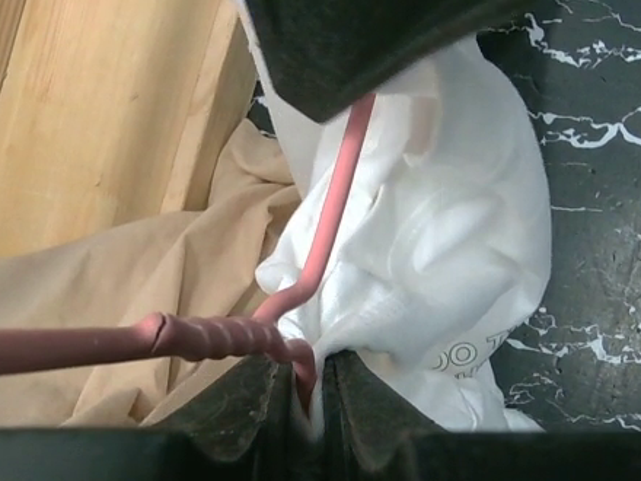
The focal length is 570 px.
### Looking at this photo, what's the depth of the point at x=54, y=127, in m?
Looks like 0.459 metres.

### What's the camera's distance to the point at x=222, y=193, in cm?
38.8 centimetres.

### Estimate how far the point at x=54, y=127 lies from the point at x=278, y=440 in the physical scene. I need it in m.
Looks like 0.455 metres.

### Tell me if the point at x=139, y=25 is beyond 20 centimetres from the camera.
Yes.

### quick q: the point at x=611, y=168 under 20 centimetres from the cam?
No.

